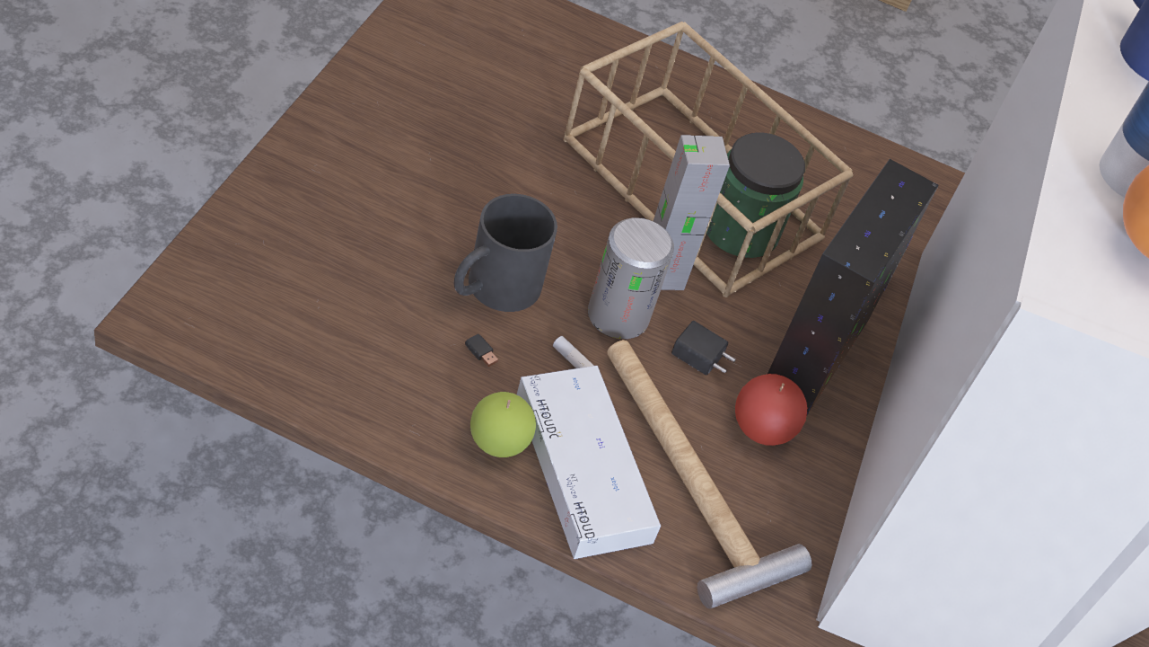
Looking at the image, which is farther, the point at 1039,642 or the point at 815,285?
the point at 815,285

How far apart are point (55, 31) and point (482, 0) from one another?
3.400ft

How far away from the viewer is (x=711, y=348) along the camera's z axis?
5.281 ft

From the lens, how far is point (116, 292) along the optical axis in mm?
2312

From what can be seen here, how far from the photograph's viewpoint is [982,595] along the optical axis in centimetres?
133.7

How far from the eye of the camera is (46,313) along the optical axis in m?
2.267

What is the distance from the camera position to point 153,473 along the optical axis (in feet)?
7.006

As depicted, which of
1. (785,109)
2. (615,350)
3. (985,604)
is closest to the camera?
(985,604)

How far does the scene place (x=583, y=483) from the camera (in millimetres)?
1467

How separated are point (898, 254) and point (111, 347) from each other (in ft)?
2.540

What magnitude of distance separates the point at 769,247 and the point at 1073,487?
0.545 metres

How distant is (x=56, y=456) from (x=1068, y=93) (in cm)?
144.7

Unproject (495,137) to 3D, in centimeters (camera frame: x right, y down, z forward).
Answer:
(-8.9, -21.0, 177.8)

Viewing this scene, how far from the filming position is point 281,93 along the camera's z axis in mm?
2629

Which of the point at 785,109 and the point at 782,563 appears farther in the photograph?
the point at 785,109

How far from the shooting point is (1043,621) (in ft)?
4.376

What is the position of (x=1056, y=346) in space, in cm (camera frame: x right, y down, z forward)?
(34.0, 1.6, 110.7)

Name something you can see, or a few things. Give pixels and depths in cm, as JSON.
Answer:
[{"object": "plug", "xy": [481, 350], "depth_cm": 157.5}, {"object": "mug", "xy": [505, 266], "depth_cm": 156.8}]
